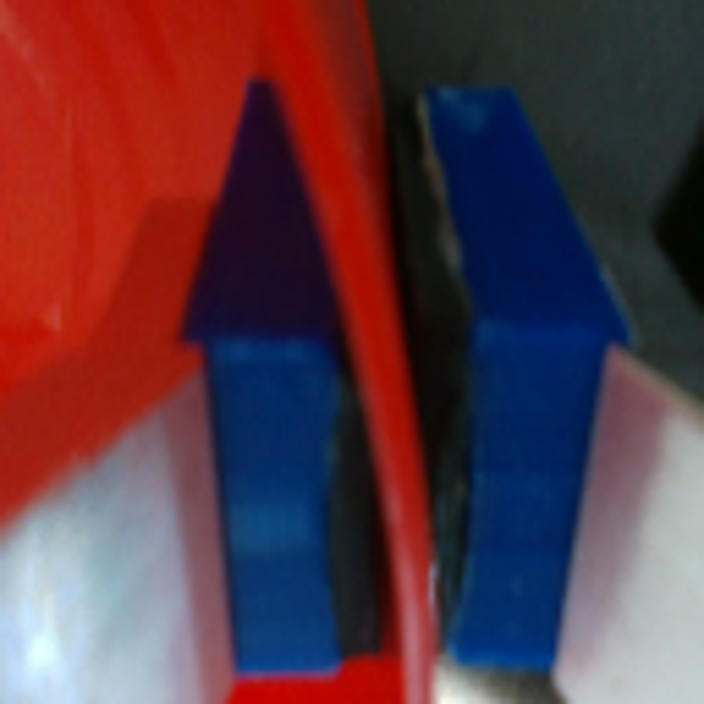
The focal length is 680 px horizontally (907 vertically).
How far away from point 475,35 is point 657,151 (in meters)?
0.083

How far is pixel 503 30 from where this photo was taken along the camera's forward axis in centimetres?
27.0

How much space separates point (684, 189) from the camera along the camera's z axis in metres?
0.287

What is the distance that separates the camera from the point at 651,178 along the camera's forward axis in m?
0.286

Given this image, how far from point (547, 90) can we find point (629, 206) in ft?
0.173

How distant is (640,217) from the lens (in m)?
0.293

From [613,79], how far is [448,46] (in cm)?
6.6

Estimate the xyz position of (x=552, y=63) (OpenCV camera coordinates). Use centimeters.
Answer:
(7.9, -8.6, 27.2)

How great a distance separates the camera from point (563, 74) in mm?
274

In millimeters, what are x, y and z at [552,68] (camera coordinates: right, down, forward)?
(80, -84, 273)

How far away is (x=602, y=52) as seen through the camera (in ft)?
0.881

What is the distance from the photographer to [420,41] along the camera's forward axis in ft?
0.910

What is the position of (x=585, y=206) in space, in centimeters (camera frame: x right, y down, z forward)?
(10.0, -4.6, 29.4)

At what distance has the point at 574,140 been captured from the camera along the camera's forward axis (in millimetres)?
283

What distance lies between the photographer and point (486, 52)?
274 mm
